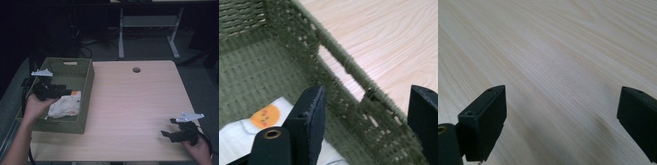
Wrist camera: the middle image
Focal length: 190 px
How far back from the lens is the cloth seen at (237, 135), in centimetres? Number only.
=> 22.6
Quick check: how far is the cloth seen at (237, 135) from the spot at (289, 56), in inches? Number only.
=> 5.7
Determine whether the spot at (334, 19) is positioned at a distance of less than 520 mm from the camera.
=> Yes.
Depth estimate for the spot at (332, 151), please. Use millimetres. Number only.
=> 235
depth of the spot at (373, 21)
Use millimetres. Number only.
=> 418
